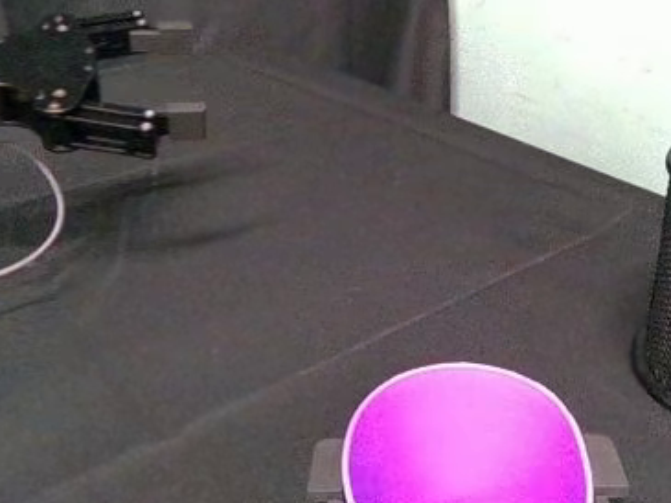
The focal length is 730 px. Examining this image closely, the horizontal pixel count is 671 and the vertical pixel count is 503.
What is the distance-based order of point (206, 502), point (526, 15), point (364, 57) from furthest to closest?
point (364, 57)
point (526, 15)
point (206, 502)

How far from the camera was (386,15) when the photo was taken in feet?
3.103

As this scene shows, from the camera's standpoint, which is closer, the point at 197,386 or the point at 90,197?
the point at 197,386

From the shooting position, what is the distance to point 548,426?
0.156 m

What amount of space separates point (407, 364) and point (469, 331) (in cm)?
3.8

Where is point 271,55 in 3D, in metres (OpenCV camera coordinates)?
(-0.072, -0.222, 0.827)

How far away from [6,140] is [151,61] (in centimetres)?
24.2

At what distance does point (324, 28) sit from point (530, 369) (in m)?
0.696

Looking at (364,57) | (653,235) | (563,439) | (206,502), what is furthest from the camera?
(364,57)

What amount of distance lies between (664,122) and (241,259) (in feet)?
1.747

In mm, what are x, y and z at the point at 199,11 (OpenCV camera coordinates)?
(-156, -279, 850)

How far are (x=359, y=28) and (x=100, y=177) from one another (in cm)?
50.0

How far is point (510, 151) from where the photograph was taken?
53.6cm

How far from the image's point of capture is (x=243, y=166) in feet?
1.793

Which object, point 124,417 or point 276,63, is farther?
point 276,63

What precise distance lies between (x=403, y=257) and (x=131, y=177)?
234 mm

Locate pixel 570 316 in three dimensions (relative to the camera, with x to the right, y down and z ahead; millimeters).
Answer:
(116, 32, 347)

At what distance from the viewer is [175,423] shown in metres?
0.306

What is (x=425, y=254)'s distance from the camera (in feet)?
1.349

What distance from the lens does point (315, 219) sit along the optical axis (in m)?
0.462

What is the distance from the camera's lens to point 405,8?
953mm

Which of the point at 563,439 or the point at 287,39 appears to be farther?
the point at 287,39

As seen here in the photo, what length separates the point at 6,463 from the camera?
294 millimetres
